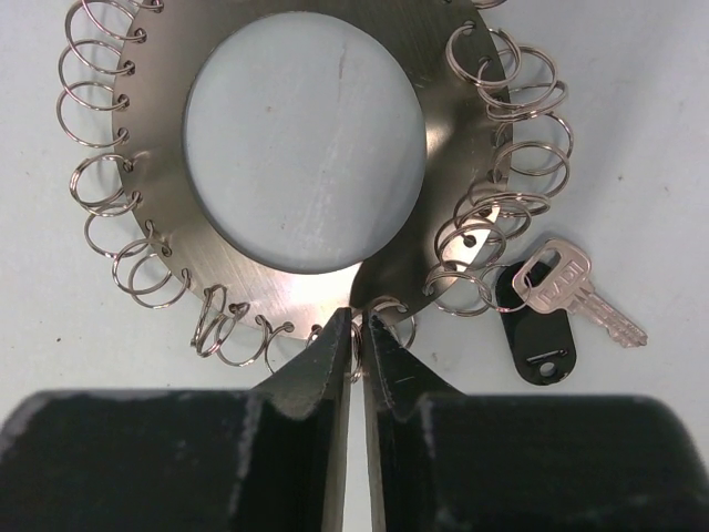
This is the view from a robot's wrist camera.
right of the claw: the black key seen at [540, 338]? Yes
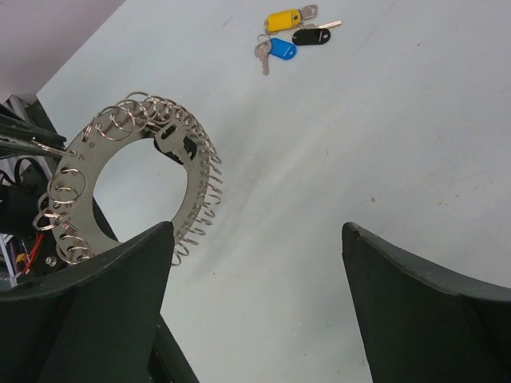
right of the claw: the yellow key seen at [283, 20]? Yes
